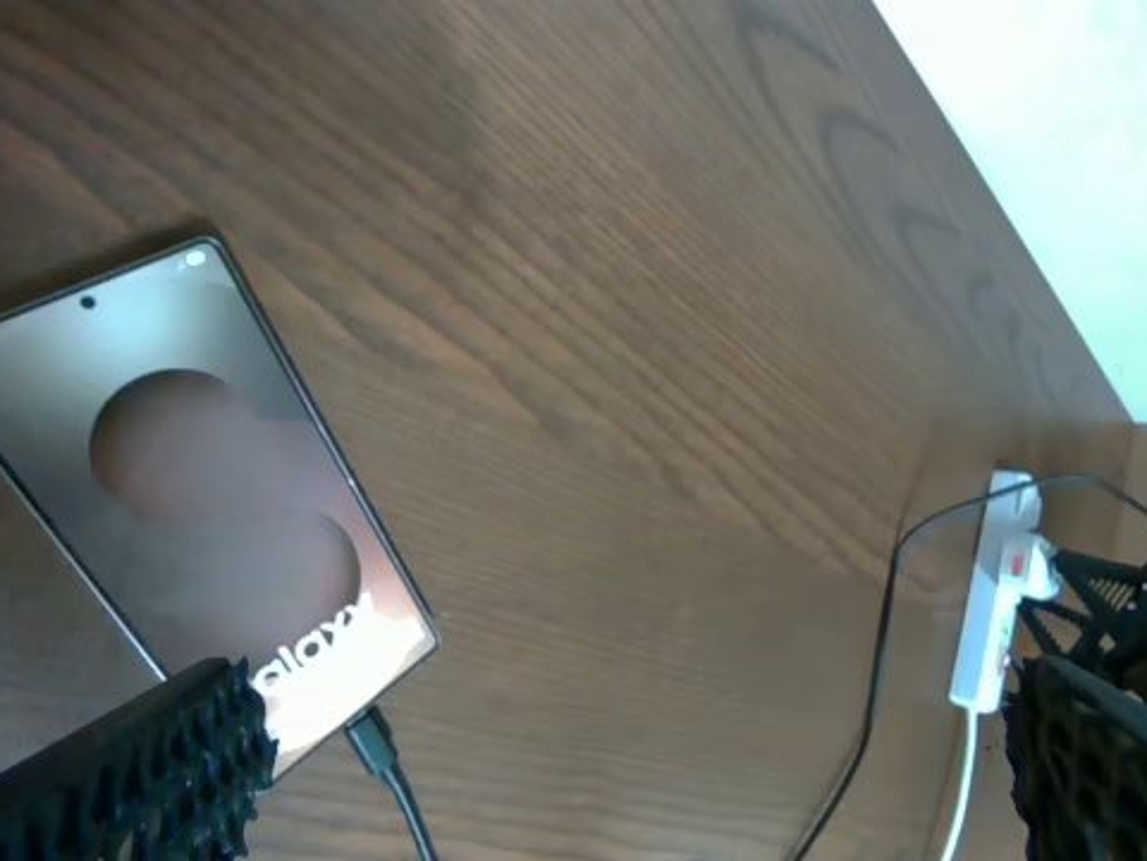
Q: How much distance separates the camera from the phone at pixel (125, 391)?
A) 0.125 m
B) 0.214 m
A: B) 0.214 m
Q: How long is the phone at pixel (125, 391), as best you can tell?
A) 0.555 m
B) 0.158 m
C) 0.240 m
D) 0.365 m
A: B) 0.158 m
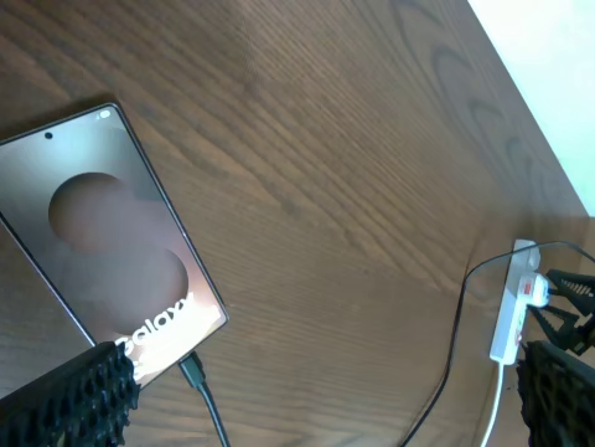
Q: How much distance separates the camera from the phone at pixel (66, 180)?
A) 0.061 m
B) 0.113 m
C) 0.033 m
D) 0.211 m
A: D) 0.211 m
